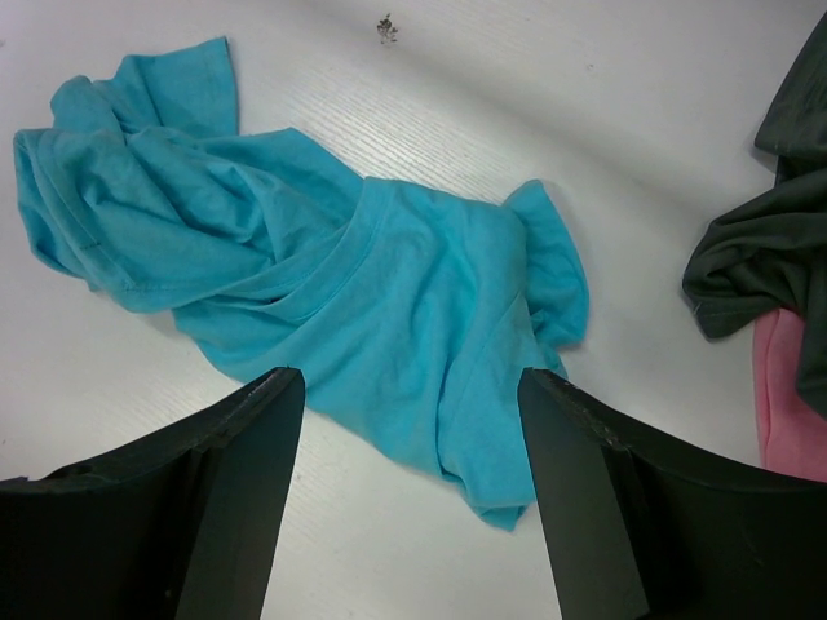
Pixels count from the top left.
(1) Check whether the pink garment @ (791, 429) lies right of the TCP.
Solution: yes
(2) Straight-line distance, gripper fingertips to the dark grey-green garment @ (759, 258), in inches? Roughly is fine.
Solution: approx 10 in
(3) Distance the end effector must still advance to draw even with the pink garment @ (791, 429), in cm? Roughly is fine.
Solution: About 6 cm along the axis.
